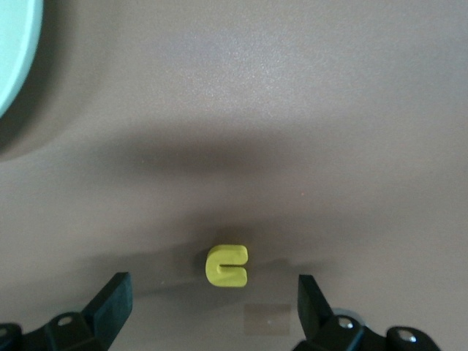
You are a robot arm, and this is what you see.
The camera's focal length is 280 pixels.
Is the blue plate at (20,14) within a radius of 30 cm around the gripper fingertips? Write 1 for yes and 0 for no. 1
